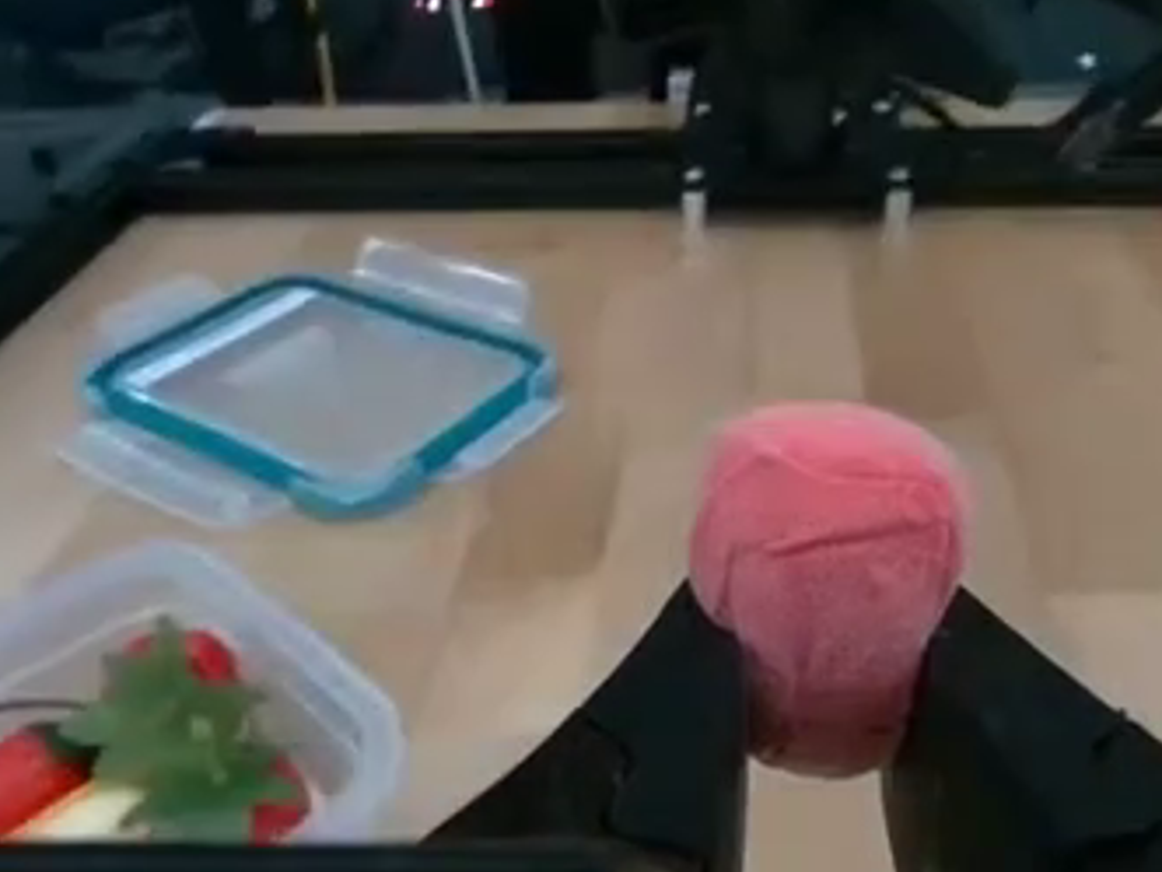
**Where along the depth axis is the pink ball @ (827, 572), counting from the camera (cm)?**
Close to 8.7cm.

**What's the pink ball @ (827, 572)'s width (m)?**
Best guess: 0.021m.

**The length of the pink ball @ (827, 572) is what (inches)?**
My estimate is 1.2in.

